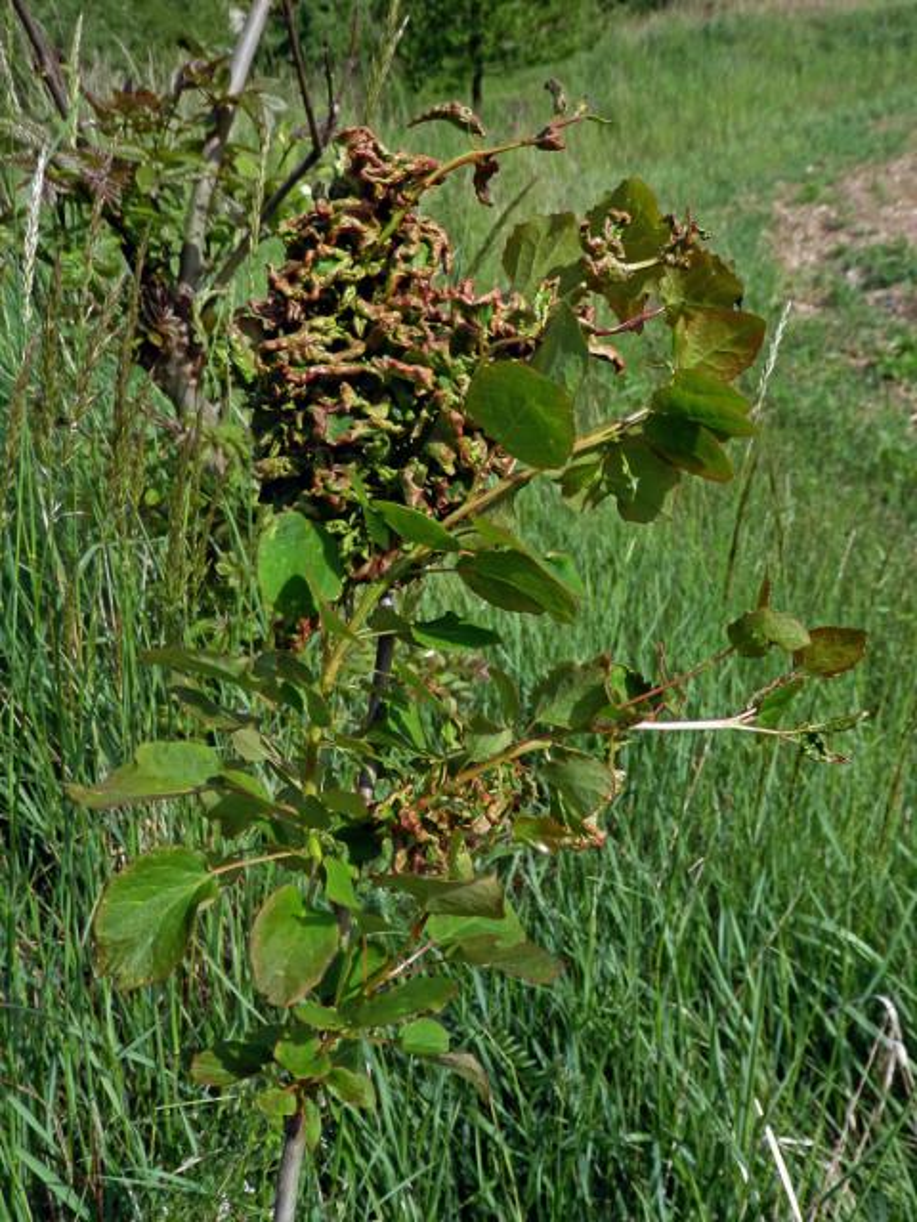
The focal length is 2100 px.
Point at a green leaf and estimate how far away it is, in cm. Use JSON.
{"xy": [153, 776], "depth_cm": 93.8}
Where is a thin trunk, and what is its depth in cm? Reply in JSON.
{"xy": [342, 915], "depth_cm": 101.5}
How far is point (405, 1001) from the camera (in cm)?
95.3
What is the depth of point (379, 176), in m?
0.939
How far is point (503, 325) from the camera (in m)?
0.935
